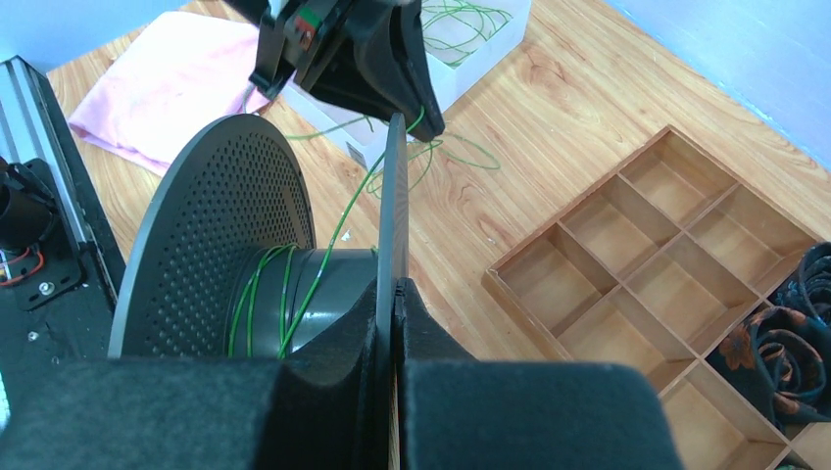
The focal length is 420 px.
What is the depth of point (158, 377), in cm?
3.2
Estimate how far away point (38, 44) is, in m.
0.622
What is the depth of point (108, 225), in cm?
50.5
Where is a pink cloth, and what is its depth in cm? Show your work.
Position in the image: (174, 83)
Edge pixels: (115, 153), (236, 22)
Apparent size = √((236 - 115)² + (153 - 22)²) = 178 px
True size ≈ 23.6 cm
Depth = focal length · true size / apparent size = 420 · 23.6 / 178 = 55.7 cm
